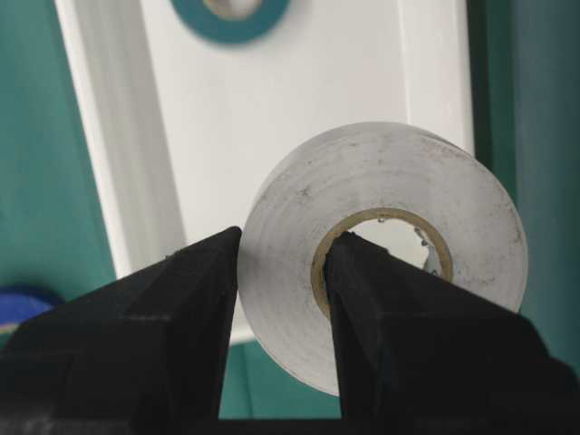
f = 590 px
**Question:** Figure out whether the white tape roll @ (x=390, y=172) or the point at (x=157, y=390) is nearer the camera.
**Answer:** the point at (x=157, y=390)

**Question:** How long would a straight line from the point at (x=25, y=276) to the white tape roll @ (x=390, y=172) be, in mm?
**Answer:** around 295 mm

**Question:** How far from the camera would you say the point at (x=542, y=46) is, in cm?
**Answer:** around 39.1 cm

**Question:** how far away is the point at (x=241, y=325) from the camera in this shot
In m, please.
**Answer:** around 0.361 m

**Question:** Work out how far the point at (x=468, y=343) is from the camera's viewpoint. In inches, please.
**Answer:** around 3.2 in

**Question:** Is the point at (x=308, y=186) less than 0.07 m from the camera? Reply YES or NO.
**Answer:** NO

